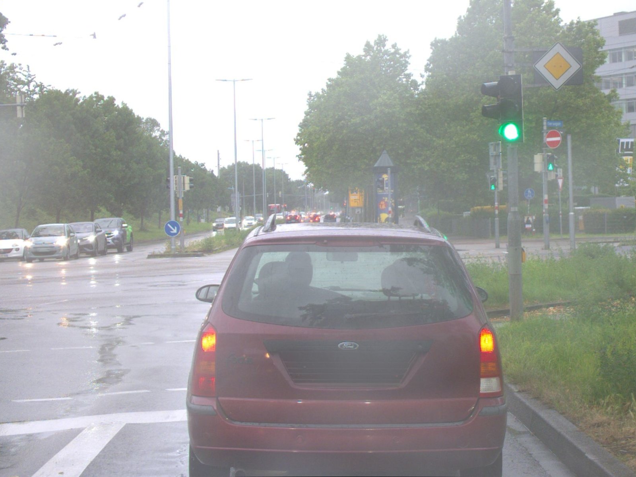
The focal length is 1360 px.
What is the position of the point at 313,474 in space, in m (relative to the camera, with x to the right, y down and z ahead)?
(-0.02, 1.10, 6.44)

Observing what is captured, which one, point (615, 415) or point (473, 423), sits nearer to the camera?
point (473, 423)

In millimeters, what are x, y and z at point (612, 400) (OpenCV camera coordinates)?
(2035, 1116, 9392)

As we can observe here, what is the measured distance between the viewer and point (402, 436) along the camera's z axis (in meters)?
6.41

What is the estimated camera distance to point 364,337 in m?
6.49

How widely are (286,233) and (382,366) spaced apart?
780mm

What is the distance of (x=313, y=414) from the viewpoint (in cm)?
642

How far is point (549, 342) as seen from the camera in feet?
41.6

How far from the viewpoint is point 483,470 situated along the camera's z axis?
6402mm

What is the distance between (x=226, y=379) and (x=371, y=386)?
688 mm

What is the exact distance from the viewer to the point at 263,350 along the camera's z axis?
6.43 metres

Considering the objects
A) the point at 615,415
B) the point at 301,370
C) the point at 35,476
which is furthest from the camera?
the point at 615,415

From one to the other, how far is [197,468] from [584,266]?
1880 cm

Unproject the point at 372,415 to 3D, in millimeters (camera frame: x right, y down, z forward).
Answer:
(257, 830, 6411)

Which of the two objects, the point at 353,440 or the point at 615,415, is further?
the point at 615,415

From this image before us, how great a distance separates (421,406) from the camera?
6.42 metres

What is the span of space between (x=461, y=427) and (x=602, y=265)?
51.5ft

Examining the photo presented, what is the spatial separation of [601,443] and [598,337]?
4286 millimetres

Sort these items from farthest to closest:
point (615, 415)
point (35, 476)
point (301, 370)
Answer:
point (615, 415) → point (35, 476) → point (301, 370)

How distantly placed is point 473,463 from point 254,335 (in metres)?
1.18

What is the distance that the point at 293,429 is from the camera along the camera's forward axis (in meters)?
6.44

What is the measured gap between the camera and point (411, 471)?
6385 mm

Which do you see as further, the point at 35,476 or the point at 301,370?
the point at 35,476
